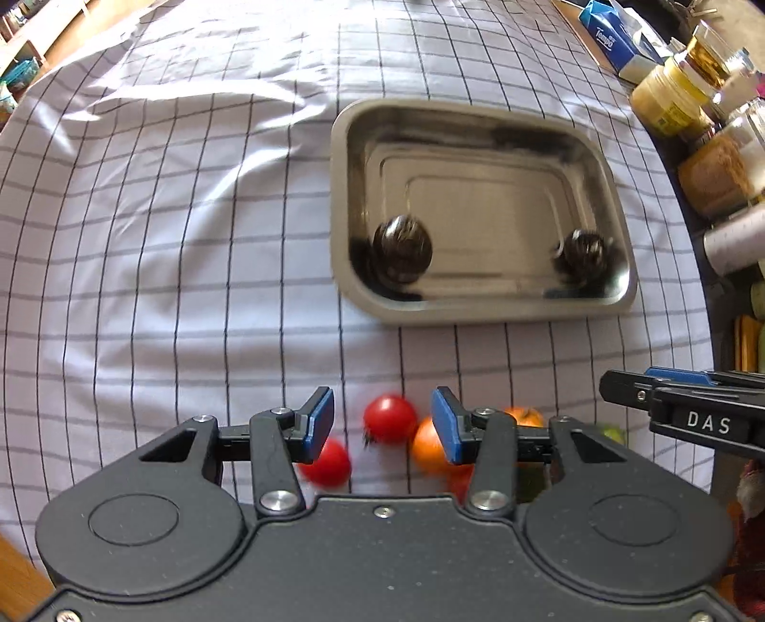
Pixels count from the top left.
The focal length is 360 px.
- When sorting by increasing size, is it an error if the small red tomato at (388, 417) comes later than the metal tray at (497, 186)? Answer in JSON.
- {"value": "yes"}
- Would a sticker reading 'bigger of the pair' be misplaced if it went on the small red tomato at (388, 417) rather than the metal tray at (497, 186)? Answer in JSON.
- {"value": "yes"}
